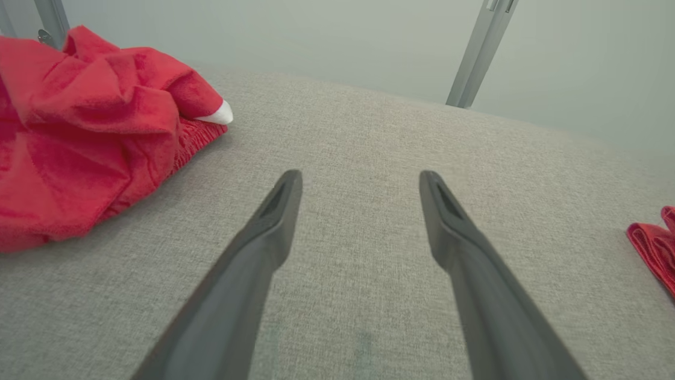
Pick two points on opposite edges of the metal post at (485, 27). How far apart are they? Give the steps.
Physical size ≈ 6.9 cm
Endpoints: (475, 23), (503, 35)
Size in pixels = √((503 - 475)² + (35 - 23)²) = 30 px
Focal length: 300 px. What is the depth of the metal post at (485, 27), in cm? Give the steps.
Distance = focal length × physical size / size in pixels = 300 × 6.9 / 30 = 69.0 cm
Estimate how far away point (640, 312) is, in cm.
18.8
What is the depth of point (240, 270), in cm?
7.0
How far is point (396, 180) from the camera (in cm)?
25.4
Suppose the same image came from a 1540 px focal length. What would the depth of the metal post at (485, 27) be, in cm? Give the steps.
Distance = focal length × physical size / size in pixels = 1540 × 6.9 / 30 = 354.2 cm
